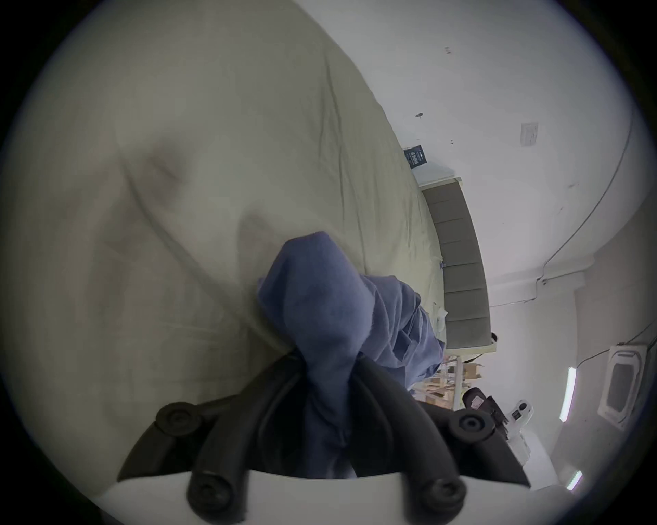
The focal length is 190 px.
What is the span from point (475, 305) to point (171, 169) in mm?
1231

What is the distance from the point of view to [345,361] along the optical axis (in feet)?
0.265

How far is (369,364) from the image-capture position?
79 mm

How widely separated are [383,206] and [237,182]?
259 millimetres

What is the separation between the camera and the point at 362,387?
0.222ft

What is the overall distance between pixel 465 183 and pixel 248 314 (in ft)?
5.687

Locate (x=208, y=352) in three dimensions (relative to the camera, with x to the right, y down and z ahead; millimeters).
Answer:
(-53, 39, 69)

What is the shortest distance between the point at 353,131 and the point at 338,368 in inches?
12.21

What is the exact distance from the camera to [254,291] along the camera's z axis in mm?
95

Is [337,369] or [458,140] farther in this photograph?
[458,140]

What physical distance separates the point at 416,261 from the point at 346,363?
0.485 m

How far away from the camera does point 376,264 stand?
0.242 metres

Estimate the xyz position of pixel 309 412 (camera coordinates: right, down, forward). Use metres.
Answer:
(-0.009, 0.073, 0.076)

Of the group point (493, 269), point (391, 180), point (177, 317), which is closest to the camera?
point (177, 317)

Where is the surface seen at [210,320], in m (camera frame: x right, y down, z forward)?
(-0.052, 0.025, 0.073)

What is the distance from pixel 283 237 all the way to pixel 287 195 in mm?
31

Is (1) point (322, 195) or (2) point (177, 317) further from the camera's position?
(1) point (322, 195)

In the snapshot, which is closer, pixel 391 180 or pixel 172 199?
pixel 172 199

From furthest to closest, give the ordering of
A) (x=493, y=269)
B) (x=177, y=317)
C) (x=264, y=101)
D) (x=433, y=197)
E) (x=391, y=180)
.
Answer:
(x=493, y=269), (x=433, y=197), (x=391, y=180), (x=264, y=101), (x=177, y=317)

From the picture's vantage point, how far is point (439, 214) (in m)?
1.135

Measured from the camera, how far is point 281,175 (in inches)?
4.72

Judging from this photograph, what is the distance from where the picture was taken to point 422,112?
0.775 meters

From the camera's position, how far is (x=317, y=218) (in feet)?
0.489
